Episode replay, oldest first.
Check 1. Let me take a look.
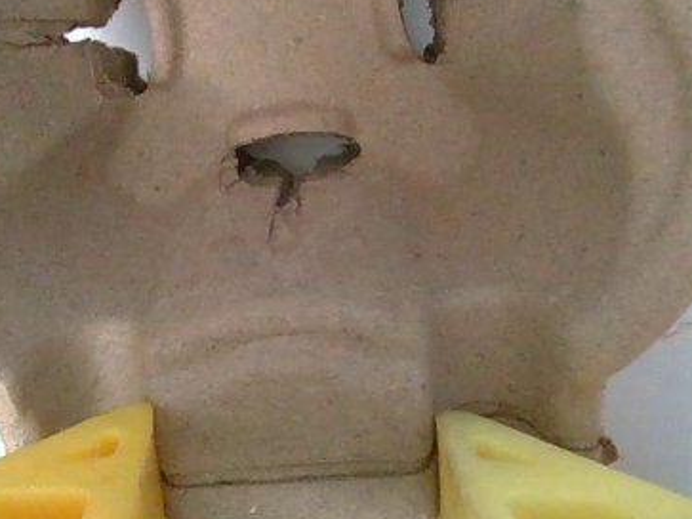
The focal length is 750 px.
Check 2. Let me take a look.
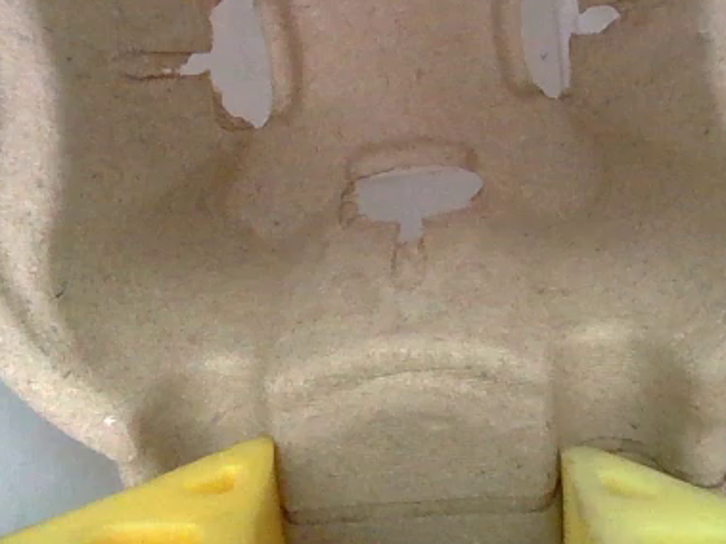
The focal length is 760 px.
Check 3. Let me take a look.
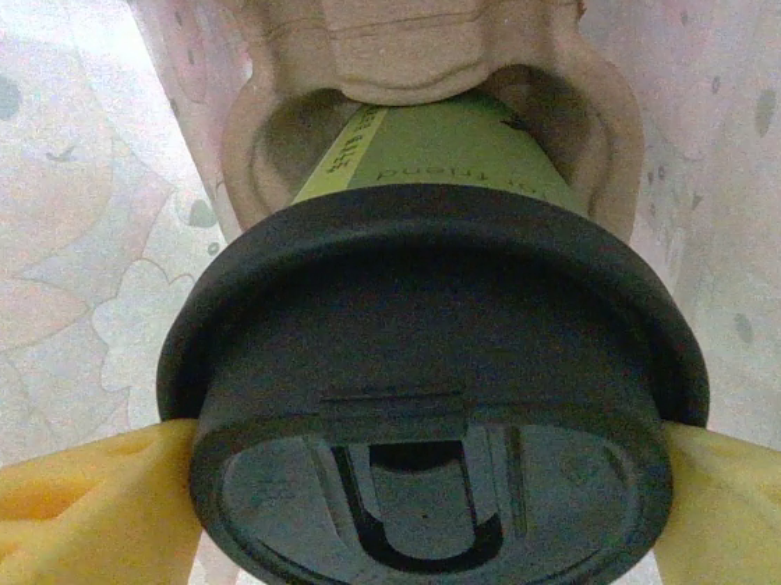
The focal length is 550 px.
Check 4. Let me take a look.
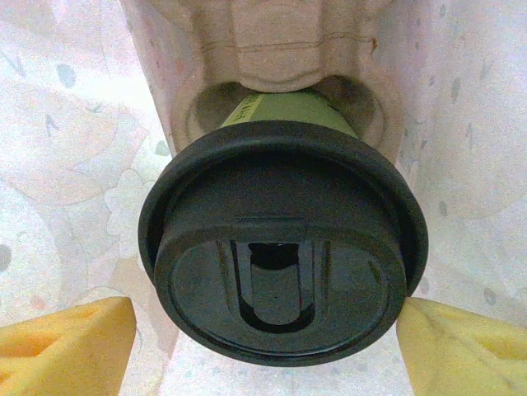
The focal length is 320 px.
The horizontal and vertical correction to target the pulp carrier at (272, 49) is 0 centimeters right and 7 centimeters up.
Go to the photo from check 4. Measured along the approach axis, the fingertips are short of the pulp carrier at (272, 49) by 7 centimeters.
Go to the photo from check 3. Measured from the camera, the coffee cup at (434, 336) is 7 centimeters away.
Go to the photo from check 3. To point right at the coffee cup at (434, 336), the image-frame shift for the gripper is up.
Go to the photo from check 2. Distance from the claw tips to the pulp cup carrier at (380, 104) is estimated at 6 centimeters.
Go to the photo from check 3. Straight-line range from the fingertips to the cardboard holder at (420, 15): 9 centimeters.
